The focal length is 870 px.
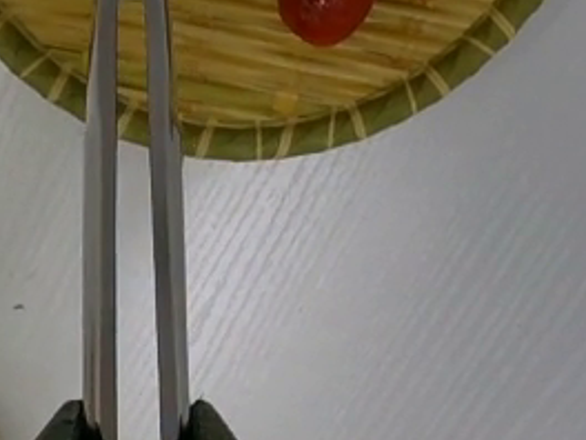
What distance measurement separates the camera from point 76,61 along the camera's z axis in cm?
23.2

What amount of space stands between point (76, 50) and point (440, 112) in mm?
106

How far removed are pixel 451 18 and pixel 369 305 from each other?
9.2cm

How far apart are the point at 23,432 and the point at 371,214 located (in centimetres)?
13.8

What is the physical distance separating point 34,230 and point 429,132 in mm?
122

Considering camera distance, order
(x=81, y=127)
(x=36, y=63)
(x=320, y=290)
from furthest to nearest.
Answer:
(x=320, y=290), (x=81, y=127), (x=36, y=63)

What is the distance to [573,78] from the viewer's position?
26.6 centimetres

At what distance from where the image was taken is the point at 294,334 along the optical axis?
0.930 ft

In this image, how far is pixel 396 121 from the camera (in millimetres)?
242

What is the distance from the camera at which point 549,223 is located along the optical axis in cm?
28.0

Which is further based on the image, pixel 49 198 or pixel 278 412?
pixel 278 412

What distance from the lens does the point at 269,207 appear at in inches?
10.58

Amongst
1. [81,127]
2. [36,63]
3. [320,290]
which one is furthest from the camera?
[320,290]

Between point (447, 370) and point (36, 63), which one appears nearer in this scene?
point (36, 63)

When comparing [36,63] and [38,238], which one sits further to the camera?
[38,238]

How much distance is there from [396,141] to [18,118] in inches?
4.39

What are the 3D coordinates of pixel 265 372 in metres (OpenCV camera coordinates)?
(-0.009, 0.050, 0.287)

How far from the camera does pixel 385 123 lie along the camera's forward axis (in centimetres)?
24.2

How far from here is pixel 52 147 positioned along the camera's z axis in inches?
10.06

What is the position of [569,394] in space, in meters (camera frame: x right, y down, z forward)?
(0.091, 0.059, 0.302)

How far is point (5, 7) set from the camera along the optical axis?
22.5 centimetres

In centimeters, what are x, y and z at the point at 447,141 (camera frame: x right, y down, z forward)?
(4.4, -2.3, 26.8)

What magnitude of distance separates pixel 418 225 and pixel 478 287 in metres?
0.029
